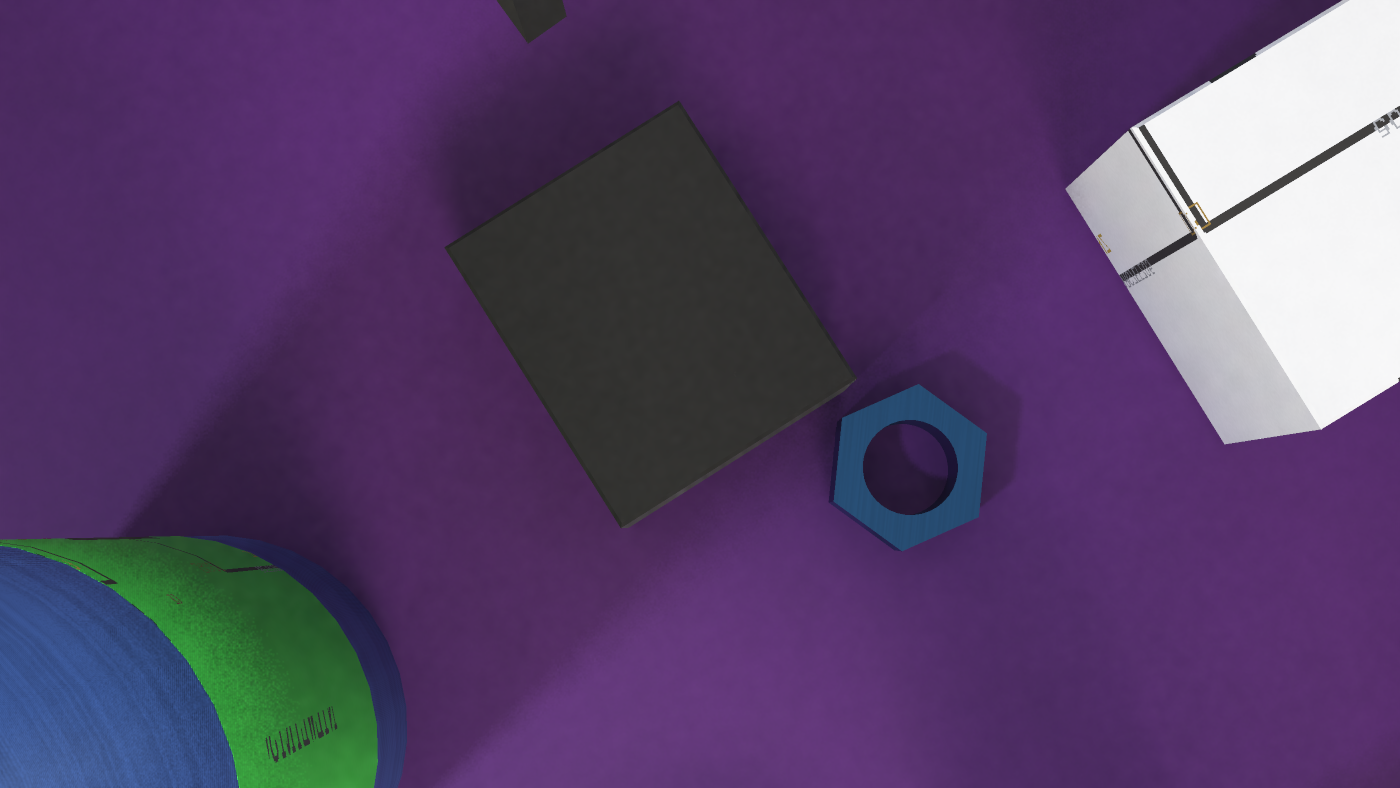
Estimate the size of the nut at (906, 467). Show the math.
True size: about 3.7 cm
Edges: (830, 502), (986, 433)
Size in the image = sqrt((986 - 830)^2 + (502 - 433)^2) = 171 px
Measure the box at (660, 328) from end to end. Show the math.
True size: about 7.0 cm
Edges: (563, 173), (740, 455)
Size in the image = sqrt((740 - 563)^2 + (455 - 173)^2) = 333 px
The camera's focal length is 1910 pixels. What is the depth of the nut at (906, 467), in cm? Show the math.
Distance from the camera = focal length * true size / size in the image = 1910 * 3.7 / 171 = 41.3 cm
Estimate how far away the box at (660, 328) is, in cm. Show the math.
Distance from the camera = focal length * true size / size in the image = 1910 * 7.0 / 333 = 40.2 cm
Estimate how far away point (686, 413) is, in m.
0.40
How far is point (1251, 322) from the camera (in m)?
0.37
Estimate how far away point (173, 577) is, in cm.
31.8
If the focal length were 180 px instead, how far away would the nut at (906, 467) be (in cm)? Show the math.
Distance from the camera = focal length * true size / size in the image = 180 * 3.7 / 171 = 3.9 cm
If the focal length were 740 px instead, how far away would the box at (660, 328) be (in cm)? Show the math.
Distance from the camera = focal length * true size / size in the image = 740 * 7.0 / 333 = 15.6 cm
